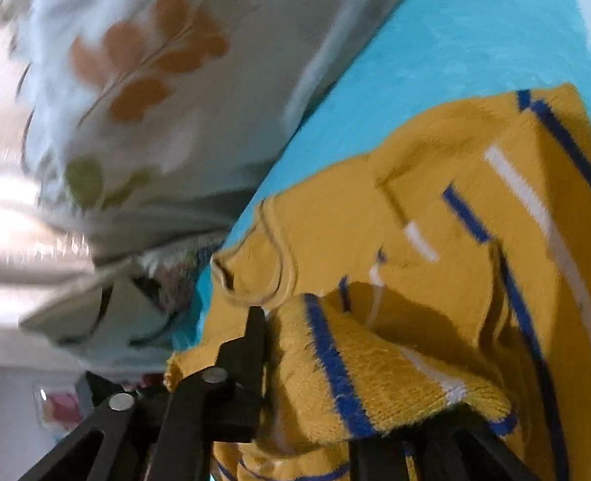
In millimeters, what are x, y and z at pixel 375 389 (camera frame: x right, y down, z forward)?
(19, 34, 63)

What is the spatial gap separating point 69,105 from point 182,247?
30.0 centimetres

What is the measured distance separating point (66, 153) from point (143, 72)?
8.8 cm

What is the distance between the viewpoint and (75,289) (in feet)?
1.058

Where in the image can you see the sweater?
(454, 172)

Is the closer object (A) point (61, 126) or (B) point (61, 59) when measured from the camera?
(B) point (61, 59)

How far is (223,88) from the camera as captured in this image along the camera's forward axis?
162 mm

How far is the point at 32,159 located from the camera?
0.575 ft

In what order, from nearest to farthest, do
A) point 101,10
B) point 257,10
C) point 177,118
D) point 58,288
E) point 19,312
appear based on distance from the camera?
1. point 101,10
2. point 257,10
3. point 177,118
4. point 19,312
5. point 58,288

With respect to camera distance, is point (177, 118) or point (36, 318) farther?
point (36, 318)

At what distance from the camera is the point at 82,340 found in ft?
1.108

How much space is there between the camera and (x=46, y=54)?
0.099 metres

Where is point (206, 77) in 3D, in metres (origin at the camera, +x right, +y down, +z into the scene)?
(-0.049, -0.092, 0.149)

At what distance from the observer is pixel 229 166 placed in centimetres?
24.1

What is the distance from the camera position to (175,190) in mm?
256

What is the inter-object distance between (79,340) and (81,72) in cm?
37.4

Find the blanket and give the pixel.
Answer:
(479,19)

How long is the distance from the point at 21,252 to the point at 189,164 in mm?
295

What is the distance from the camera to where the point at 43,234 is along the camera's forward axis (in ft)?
0.964
